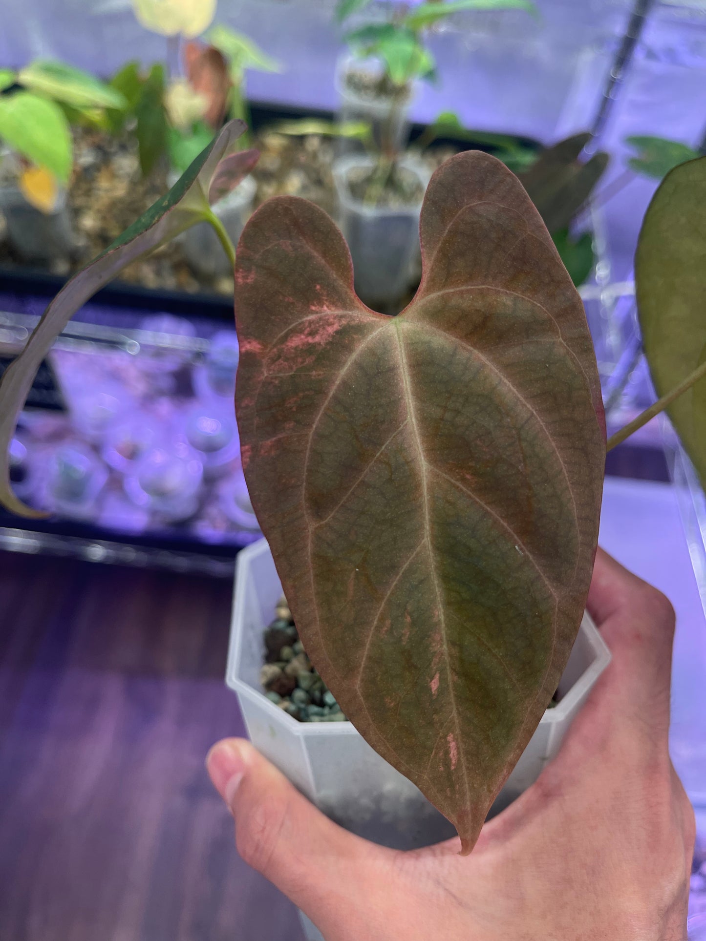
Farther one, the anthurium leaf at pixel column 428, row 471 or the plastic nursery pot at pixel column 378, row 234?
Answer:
Farther: the plastic nursery pot
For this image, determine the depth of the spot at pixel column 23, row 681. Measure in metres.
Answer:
0.415 metres or so.
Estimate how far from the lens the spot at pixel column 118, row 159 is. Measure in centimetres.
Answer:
Approximately 58.8 centimetres.
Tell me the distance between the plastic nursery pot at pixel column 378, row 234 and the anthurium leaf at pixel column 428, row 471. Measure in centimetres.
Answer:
approx 30.4 centimetres
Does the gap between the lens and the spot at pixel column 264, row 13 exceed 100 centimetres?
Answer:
Nope
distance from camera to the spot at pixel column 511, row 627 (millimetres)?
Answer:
About 183 millimetres from the camera.
